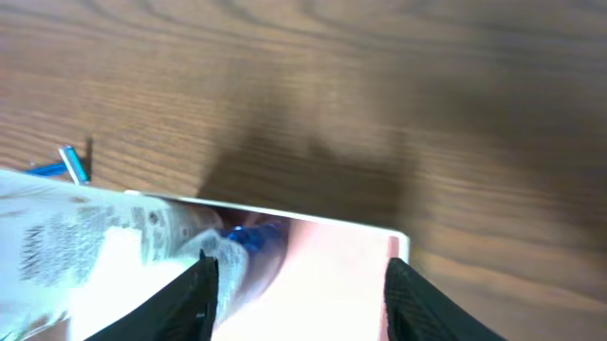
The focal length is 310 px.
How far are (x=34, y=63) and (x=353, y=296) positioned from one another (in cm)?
45.6

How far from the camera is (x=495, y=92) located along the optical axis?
10.29 inches

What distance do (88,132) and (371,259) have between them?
330mm

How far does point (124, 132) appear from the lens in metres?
0.332

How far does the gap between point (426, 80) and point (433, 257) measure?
6.04 inches

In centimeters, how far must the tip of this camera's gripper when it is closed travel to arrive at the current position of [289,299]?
19.3

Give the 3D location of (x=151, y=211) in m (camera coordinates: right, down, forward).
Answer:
(-0.091, 0.026, 0.186)

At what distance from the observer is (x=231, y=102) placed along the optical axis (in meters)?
0.311

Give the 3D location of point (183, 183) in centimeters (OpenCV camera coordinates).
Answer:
(-11.8, 1.4, 30.9)

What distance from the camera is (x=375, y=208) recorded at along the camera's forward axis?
0.877ft

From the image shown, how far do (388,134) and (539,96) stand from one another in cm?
12.6

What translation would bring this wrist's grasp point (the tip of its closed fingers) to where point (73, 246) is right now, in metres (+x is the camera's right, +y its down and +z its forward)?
(-0.102, 0.000, 0.042)

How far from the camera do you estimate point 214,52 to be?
32.4cm

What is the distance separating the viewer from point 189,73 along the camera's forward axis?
327 millimetres

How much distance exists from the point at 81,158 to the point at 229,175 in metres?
0.180

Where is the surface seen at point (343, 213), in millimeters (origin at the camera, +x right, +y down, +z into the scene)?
(38, 39, 272)

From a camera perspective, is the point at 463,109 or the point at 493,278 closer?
the point at 493,278

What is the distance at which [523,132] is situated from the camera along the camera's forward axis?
0.828 ft

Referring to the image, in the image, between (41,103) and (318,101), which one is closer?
(318,101)

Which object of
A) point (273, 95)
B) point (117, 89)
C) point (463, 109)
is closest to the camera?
point (463, 109)

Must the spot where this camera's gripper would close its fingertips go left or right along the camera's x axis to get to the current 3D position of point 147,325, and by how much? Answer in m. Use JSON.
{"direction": "left", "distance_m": 0.031}

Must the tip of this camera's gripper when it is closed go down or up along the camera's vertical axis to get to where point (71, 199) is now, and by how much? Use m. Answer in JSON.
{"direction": "up", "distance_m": 0.020}

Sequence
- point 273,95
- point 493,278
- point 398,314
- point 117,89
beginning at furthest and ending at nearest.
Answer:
point 117,89 → point 273,95 → point 493,278 → point 398,314

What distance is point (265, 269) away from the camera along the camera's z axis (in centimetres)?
23.9

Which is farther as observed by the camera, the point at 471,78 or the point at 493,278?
the point at 471,78

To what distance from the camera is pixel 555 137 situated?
0.247 metres
